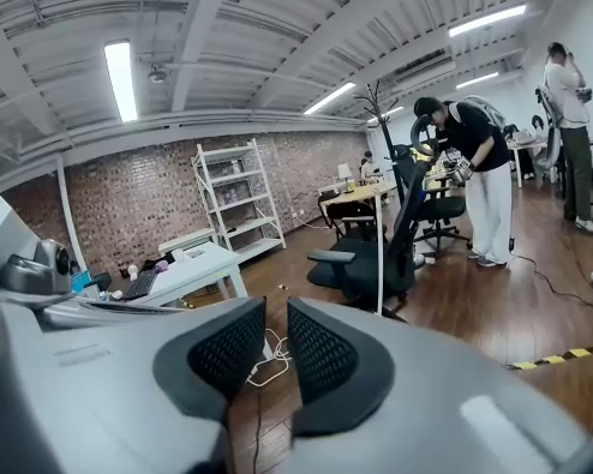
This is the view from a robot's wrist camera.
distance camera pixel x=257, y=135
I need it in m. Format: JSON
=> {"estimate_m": 3.44}
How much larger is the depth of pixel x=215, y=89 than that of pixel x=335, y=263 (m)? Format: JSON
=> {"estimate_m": 1.36}
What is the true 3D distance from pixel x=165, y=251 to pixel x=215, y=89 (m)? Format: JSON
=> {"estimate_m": 2.69}
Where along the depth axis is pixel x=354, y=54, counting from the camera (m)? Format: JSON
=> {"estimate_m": 2.20}
